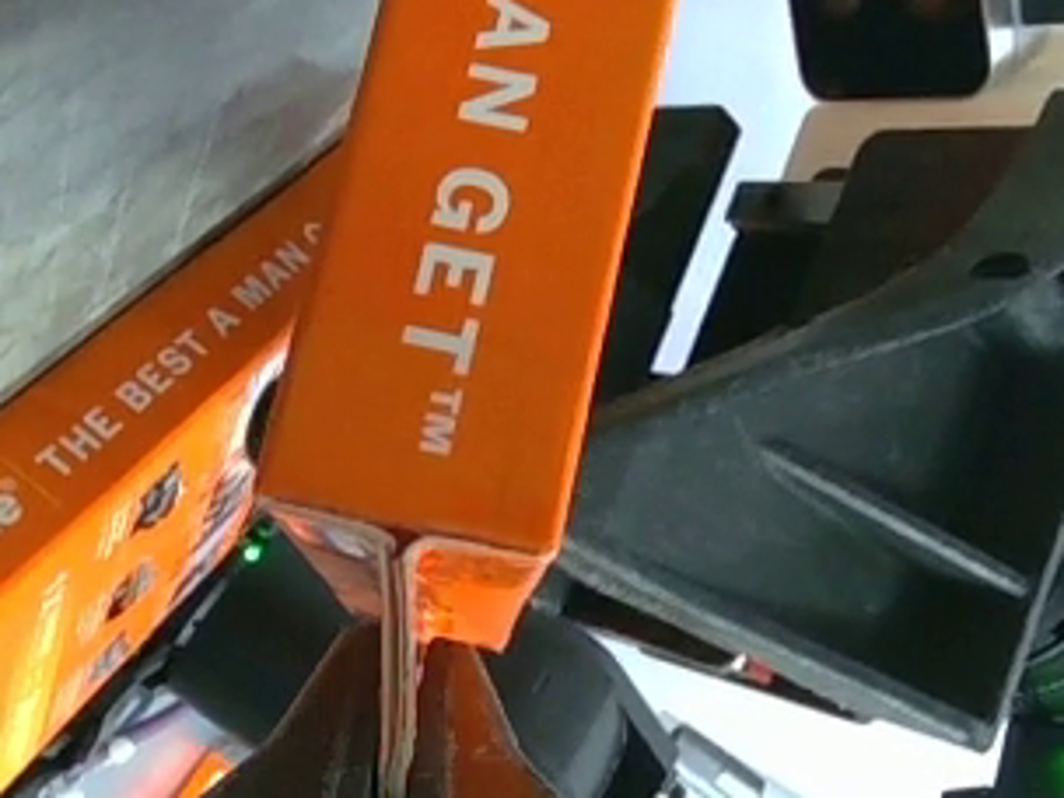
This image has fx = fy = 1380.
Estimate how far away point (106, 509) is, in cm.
23.1
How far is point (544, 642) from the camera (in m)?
0.396
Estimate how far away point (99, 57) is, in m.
0.187
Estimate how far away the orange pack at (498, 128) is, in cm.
11.1
